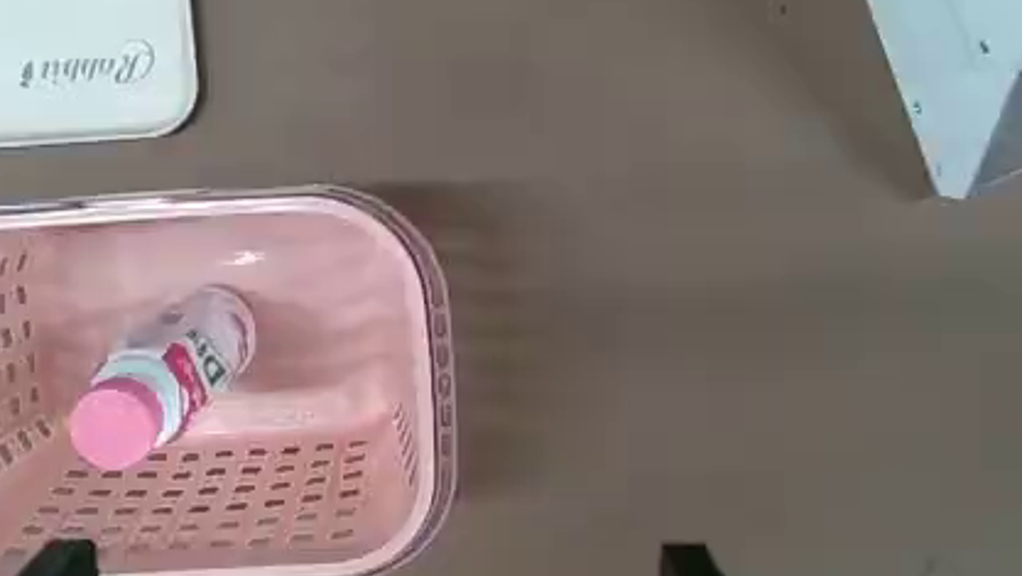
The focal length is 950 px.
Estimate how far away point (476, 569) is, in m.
0.658
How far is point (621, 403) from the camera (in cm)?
64.2
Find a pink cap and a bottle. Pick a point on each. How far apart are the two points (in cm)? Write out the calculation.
Pink cap: pixel (118, 420), depth ≈ 43.3 cm
Bottle: pixel (155, 381), depth ≈ 45.5 cm
Gap in the image plane ≈ 1.8 cm
Depth gap = 45.5 - 43.3 = 2.2 cm
Distance = √(gap in the image plane² + depth gap²) = √(1.8² + 2.2²) = 2.8 cm
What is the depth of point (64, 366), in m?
0.630
